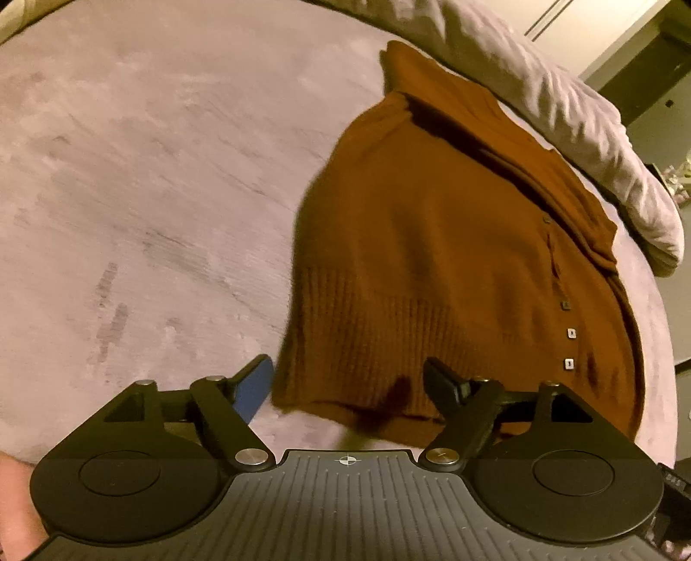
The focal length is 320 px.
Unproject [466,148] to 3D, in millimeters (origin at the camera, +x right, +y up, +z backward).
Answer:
(123, 141, -295)

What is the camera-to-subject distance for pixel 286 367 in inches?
5.64

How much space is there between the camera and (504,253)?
0.750 ft

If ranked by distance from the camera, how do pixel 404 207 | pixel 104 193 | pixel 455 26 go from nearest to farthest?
pixel 104 193, pixel 404 207, pixel 455 26

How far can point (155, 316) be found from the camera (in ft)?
0.416

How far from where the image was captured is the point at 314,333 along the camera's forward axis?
5.68 inches

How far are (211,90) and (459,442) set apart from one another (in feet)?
0.853

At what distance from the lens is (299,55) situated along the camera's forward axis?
0.887ft

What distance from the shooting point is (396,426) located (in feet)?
0.506

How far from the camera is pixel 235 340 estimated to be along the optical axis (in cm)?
13.9

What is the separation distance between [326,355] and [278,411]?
0.034 metres

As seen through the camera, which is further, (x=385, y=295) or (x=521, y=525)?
(x=385, y=295)

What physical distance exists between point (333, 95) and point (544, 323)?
0.872ft

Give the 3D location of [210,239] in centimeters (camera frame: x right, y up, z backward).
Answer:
(-6.9, 2.3, -15.2)

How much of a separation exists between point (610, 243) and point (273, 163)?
52.0cm

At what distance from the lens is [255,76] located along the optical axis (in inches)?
8.86

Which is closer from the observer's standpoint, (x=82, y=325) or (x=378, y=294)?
(x=82, y=325)

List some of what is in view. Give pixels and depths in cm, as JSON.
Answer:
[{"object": "pink blanket", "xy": [151, 173], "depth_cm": 15.0}]
